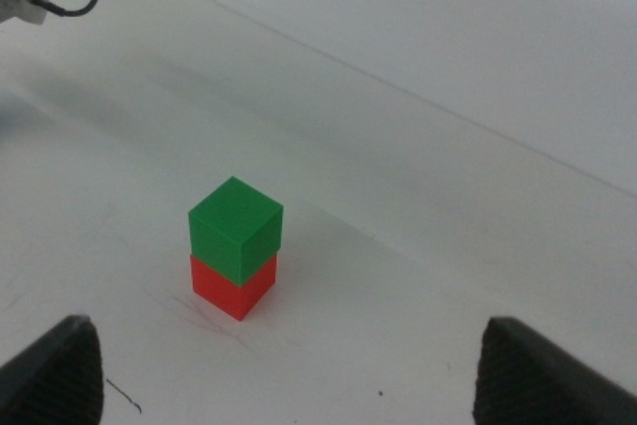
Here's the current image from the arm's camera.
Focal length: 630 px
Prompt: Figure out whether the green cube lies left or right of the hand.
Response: left

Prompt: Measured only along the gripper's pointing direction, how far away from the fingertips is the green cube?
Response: ~317 millimetres

